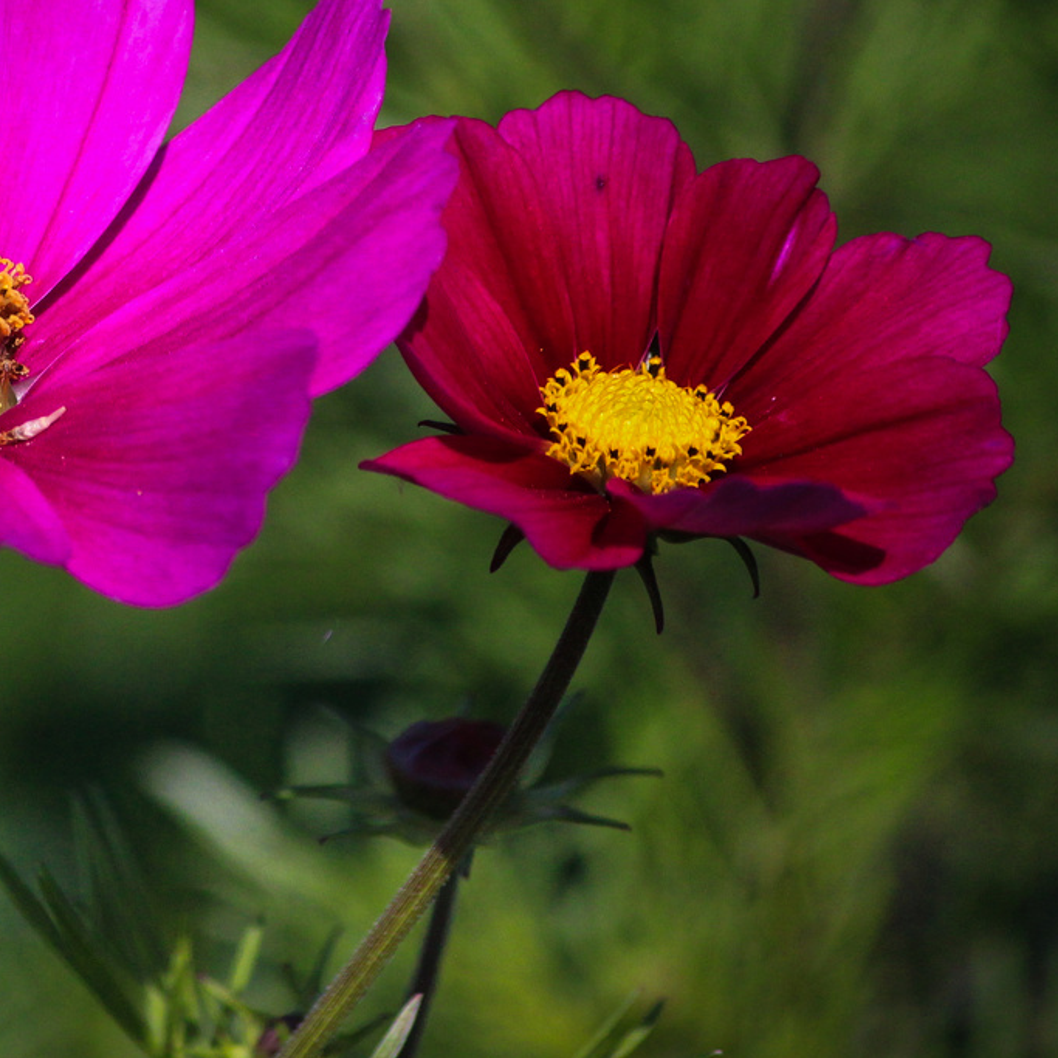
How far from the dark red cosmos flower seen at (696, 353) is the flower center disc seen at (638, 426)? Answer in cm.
The distance of the flower center disc seen at (638, 426) from the dark red cosmos flower seen at (696, 353) is about 0.9 cm.
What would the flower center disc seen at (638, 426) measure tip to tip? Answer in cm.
Along its longest axis, the flower center disc seen at (638, 426) measures 1.3 cm.
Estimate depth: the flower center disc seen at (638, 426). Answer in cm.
From where the picture was taken, the flower center disc seen at (638, 426) is about 17.5 cm away.
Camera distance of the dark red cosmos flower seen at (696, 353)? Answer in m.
The z-distance from the camera to the dark red cosmos flower seen at (696, 353) is 0.181 m.
